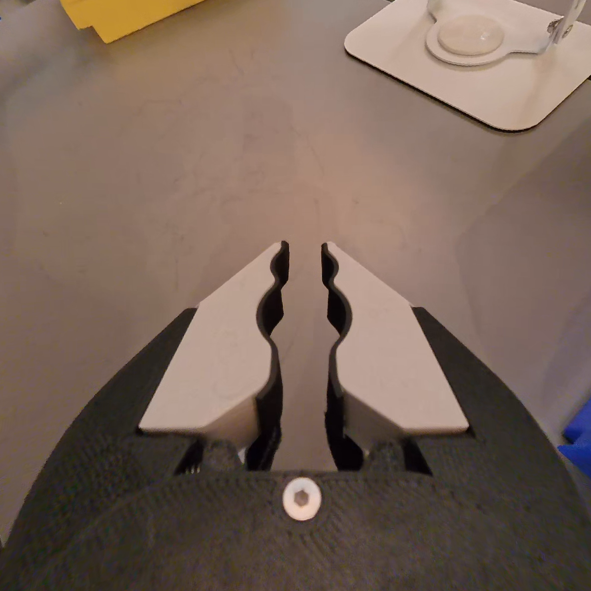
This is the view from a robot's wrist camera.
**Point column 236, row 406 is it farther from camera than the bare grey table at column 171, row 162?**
Nope.

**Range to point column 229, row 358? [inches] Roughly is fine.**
3 in.

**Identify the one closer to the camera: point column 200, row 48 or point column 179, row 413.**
Point column 179, row 413.

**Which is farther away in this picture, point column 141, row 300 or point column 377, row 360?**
Point column 141, row 300.

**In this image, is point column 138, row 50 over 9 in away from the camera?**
Yep.

